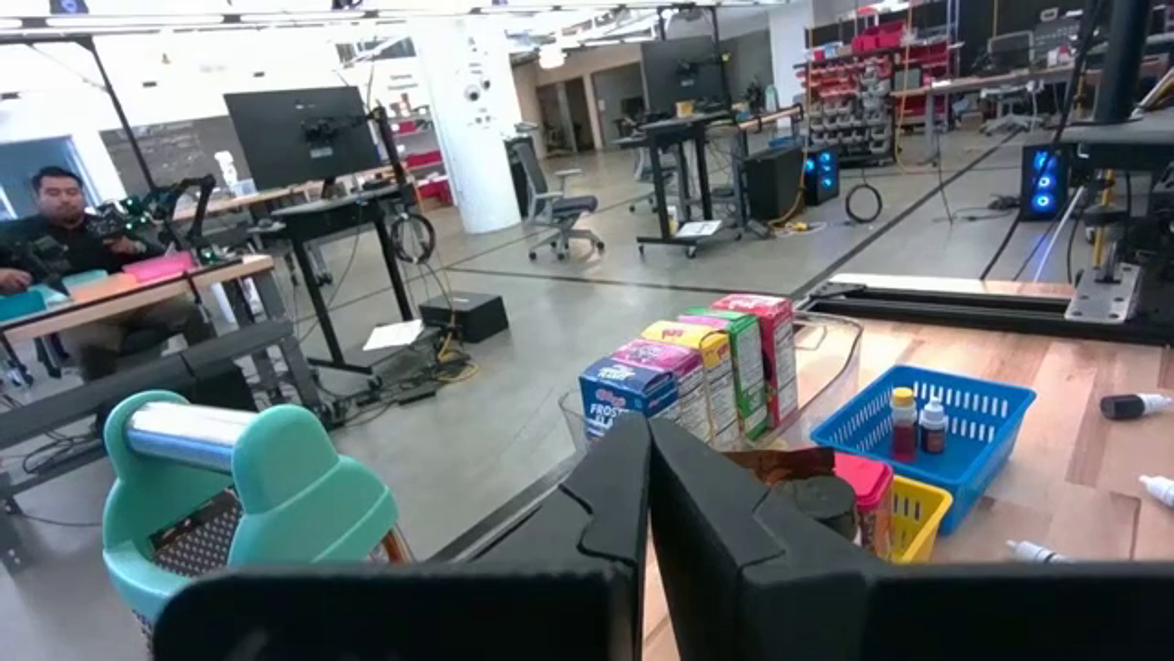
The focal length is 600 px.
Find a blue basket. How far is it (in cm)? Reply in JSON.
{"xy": [984, 404], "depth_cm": 47.8}
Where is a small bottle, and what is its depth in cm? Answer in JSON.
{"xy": [930, 423], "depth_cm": 48.5}
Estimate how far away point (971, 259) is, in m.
2.651
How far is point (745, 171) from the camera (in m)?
3.732
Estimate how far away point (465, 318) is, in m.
2.903
